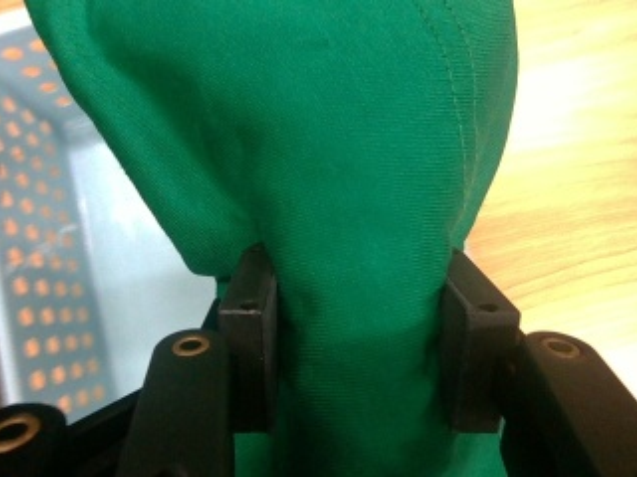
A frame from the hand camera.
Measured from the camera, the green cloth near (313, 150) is 7.5cm away.
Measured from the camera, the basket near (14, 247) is 21.5cm away.
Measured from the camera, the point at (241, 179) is 8.3cm away.
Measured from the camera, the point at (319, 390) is 8.2cm away.
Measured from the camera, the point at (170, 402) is 5.4cm away.
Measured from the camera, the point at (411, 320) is 8.1cm away.
